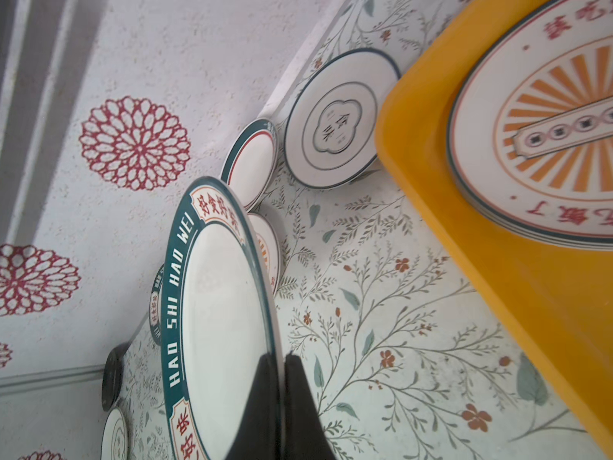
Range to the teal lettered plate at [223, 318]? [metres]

0.154 m

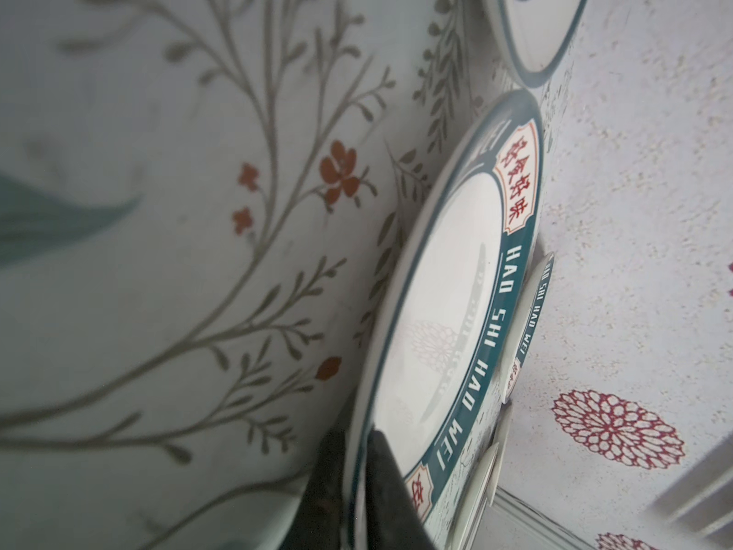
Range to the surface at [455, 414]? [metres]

0.210 m

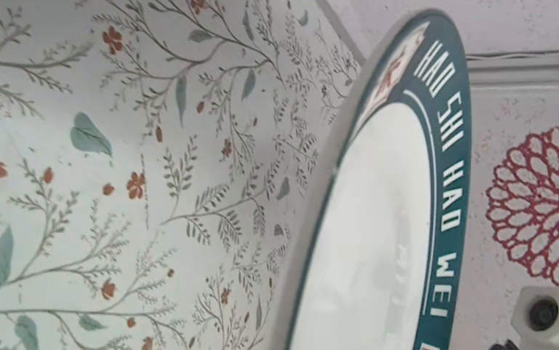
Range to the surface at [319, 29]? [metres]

0.550 m

